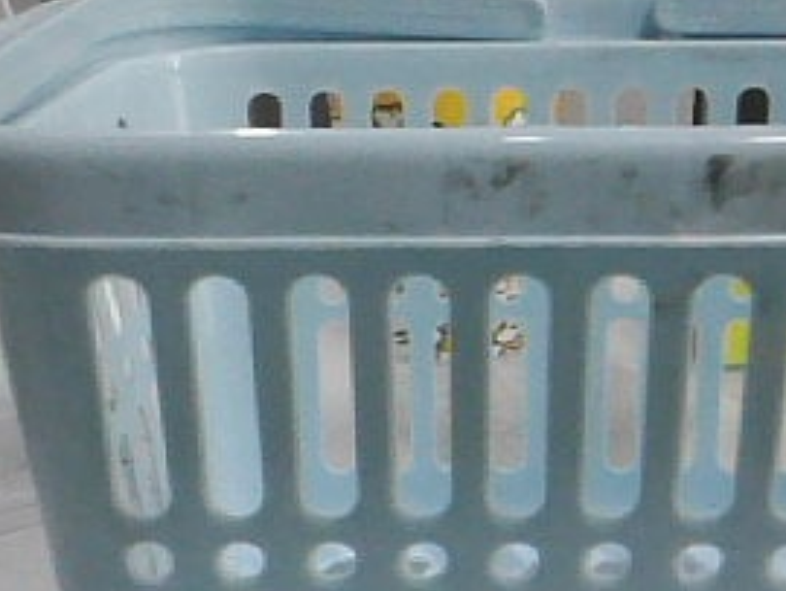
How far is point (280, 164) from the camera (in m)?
0.240
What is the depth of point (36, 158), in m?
0.240
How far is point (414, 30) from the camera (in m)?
0.446
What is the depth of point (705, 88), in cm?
44.4
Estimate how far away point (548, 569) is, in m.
0.297
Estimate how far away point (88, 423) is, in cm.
28.5
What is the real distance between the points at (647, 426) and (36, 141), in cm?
12.4
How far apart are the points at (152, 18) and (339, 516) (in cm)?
21.2
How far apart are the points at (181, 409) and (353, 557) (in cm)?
4.7
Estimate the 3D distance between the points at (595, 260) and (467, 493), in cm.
5.5
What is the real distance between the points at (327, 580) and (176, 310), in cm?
6.6
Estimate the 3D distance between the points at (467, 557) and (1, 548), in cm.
25.6
